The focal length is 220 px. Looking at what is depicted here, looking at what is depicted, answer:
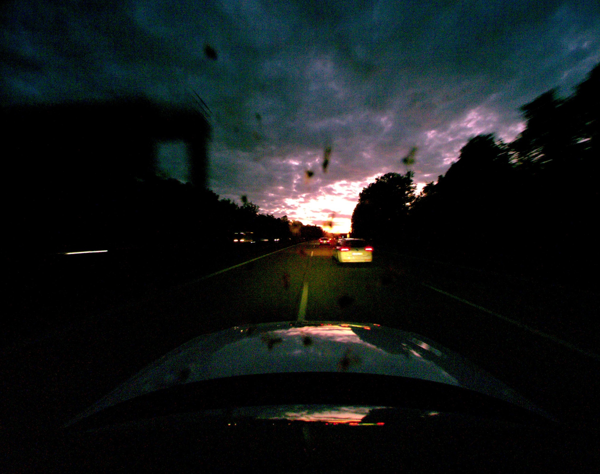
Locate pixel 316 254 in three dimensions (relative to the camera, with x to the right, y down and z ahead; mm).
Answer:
(1056, 1624, 19271)

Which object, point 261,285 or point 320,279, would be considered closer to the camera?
point 261,285

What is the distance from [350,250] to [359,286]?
137 inches

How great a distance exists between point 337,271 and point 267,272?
3070 millimetres

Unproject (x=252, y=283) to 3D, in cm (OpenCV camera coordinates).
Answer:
(-172, 156, 746)

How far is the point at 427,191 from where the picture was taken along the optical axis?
72.3 meters

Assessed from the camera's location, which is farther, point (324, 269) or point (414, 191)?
point (414, 191)

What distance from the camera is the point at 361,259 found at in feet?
32.5

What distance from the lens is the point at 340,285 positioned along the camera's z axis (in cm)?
685

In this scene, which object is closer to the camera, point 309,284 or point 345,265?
point 309,284

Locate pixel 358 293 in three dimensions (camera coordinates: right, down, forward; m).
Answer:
(1.45, 1.50, 5.93)

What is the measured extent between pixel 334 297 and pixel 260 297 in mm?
1880

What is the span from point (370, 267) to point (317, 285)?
15.6ft

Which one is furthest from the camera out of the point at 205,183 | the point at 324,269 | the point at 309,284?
the point at 205,183

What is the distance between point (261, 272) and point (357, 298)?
5348 millimetres

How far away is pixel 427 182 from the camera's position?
240 ft

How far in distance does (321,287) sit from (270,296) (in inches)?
64.8

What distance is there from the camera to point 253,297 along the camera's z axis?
18.6ft

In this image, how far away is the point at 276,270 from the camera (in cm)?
1037

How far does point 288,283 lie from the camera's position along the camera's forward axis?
7432mm

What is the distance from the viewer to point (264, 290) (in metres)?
6.40

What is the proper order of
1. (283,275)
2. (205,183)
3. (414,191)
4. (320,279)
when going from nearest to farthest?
(320,279) → (283,275) → (205,183) → (414,191)

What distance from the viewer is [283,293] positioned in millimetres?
6014
